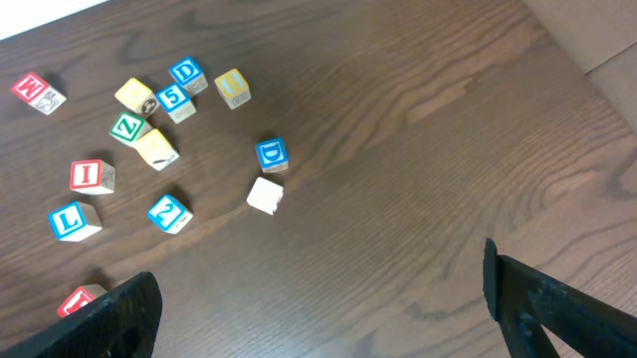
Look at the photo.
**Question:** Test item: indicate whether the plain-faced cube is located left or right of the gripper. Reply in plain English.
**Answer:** It's left for the plain-faced cube.

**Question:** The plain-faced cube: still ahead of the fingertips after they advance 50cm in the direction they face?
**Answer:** No.

